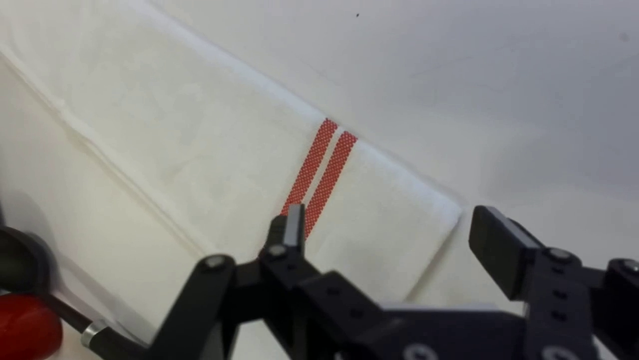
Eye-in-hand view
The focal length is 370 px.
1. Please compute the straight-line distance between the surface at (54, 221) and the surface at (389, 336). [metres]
around 0.427 m
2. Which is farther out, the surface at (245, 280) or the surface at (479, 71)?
the surface at (479, 71)
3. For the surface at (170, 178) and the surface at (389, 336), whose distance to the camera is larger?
the surface at (170, 178)
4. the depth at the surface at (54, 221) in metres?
around 0.386 m
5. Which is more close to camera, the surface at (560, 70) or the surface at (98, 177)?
the surface at (560, 70)
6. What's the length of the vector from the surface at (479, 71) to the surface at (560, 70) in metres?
around 0.033 m
